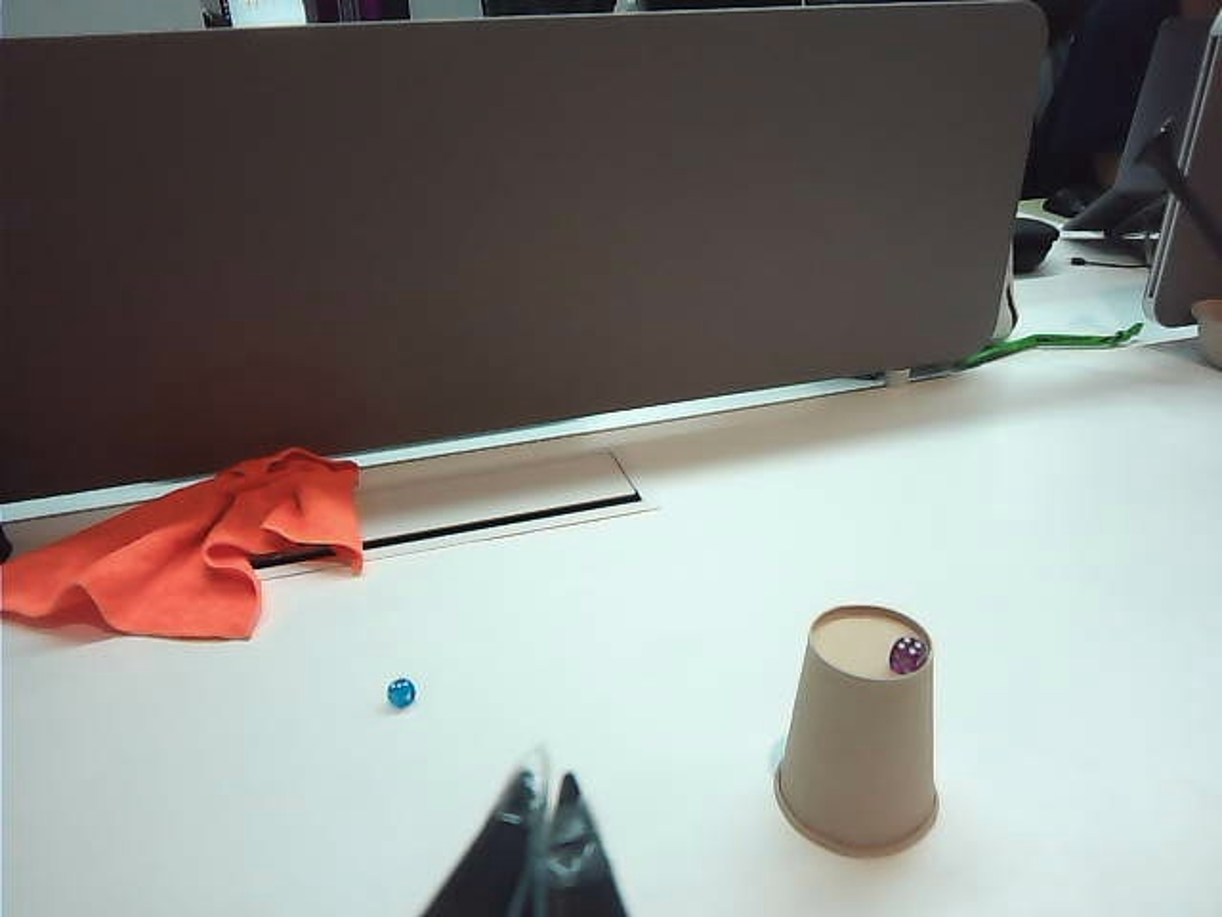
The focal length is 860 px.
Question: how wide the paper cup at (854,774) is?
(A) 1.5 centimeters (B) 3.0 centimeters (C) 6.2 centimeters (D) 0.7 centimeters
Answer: C

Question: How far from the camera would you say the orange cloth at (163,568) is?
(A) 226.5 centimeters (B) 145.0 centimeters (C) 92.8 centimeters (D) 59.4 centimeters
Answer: D

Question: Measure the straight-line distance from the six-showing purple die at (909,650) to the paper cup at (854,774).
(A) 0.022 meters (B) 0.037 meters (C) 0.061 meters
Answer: C

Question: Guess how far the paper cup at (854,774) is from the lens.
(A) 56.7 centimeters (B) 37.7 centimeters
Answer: B

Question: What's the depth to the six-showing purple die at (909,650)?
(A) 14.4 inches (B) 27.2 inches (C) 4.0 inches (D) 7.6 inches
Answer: A

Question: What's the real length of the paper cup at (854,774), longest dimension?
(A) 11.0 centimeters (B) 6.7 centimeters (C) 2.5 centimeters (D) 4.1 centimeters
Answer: A

